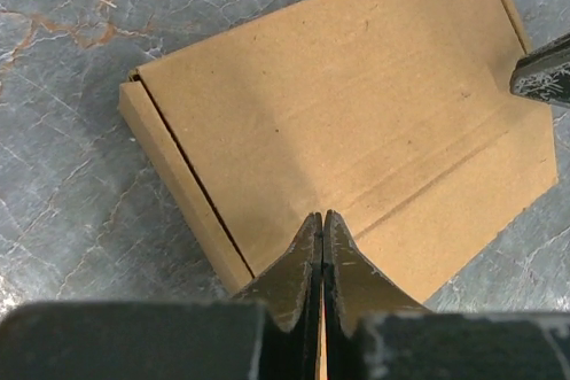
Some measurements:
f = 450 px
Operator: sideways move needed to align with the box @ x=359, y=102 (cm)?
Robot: Right by 1.5cm.
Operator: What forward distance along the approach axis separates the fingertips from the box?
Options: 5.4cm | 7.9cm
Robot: 5.4cm
